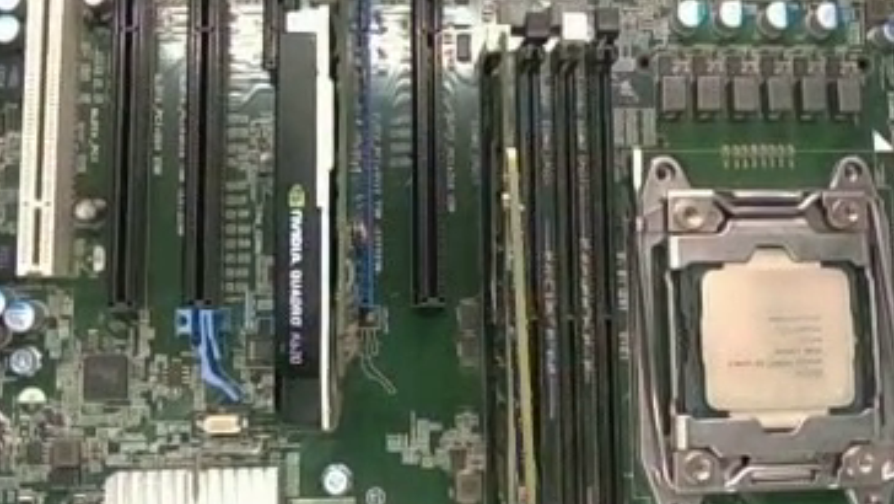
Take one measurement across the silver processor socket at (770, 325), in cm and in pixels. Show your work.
Actual size: about 8.2 cm
Opposite edges: (765, 193), (777, 490)
Apparent size = sqrt((777 - 765)^2 + (490 - 193)^2) = 297 px
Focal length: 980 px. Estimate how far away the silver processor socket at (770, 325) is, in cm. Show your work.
Depth = focal length * actual size / apparent size = 980 * 8.2 / 297 = 27.1 cm
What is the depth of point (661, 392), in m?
0.269
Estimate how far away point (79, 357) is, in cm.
25.9
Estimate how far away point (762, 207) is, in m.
0.275
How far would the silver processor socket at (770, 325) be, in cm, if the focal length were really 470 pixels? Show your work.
Depth = focal length * actual size / apparent size = 470 * 8.2 / 297 = 13.0 cm
